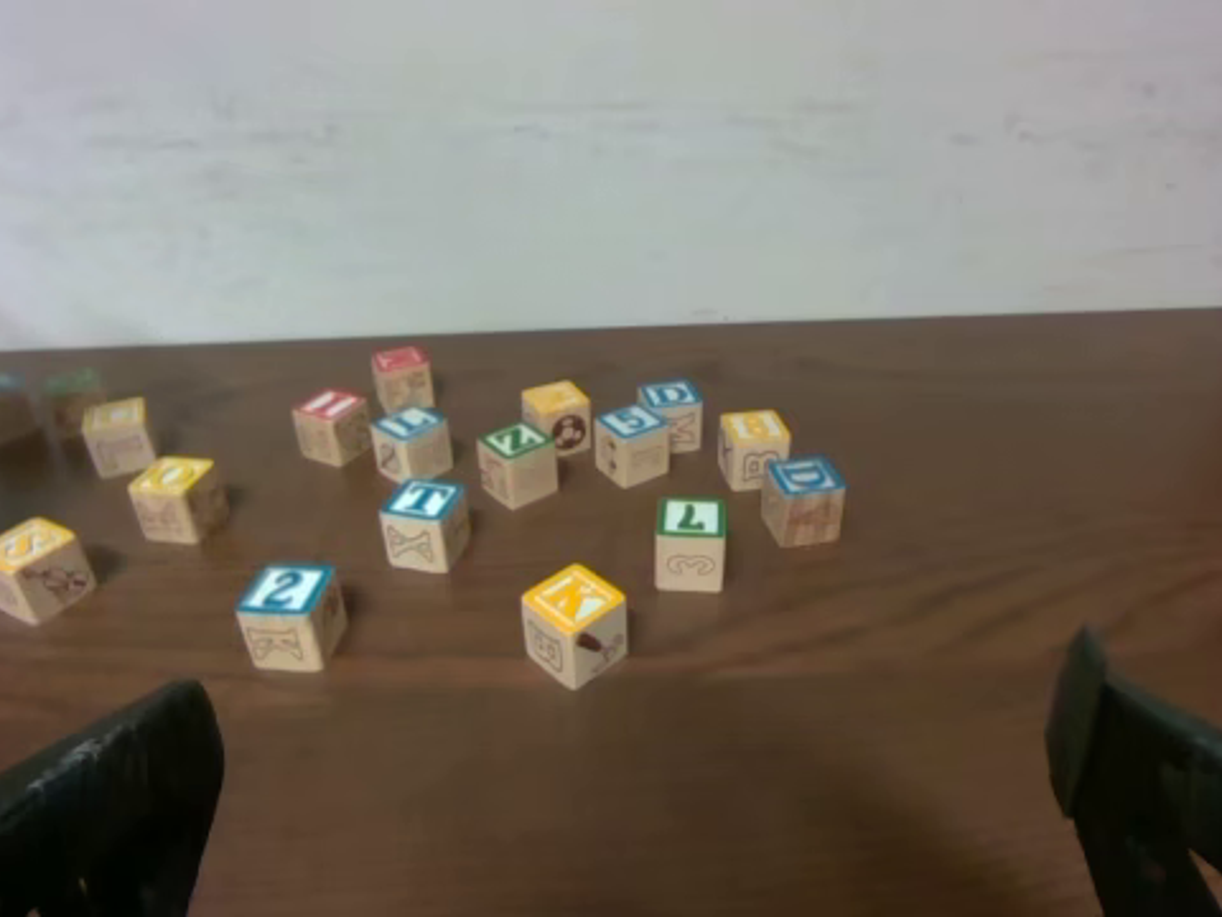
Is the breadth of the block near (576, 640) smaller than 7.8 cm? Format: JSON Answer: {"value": true}
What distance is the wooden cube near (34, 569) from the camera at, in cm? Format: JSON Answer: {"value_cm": 34.3}
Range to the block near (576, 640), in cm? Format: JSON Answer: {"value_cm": 30.5}
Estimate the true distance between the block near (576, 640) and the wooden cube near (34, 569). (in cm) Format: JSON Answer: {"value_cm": 23.4}
